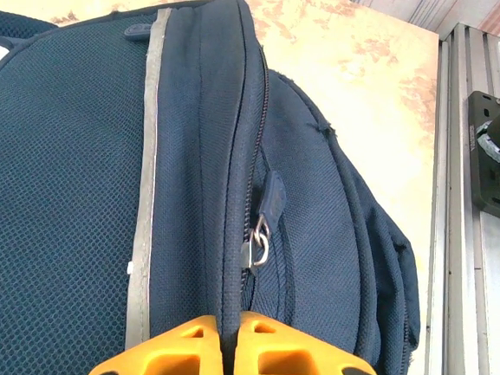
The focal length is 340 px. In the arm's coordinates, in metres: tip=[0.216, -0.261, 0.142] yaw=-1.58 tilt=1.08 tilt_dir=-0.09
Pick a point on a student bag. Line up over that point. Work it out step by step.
Student bag: at (45, 191)
Where the gripper would land: (226, 328)
Error right in the picture ≈ -0.074 m
Error up in the picture ≈ 0.062 m
Picture right, in the arm's axes = (cos(yaw), sin(yaw)) = (cos(-1.58), sin(-1.58)) = (-0.009, -1.000)
Picture up, in the arm's axes = (-sin(yaw), cos(yaw)) = (1.000, -0.009)
Move = error right × picture right + error up × picture up = -0.074 × (-0.009, -1.000) + 0.062 × (1.000, -0.009) = (0.063, 0.073) m
Target = tip + move = (0.216, -0.261) + (0.063, 0.073) = (0.279, -0.188) m
Length of the move = √(0.063² + 0.073²) = 0.096 m
Lined up already (within 0.02 m)? 0.096 ≥ 0.02, so no
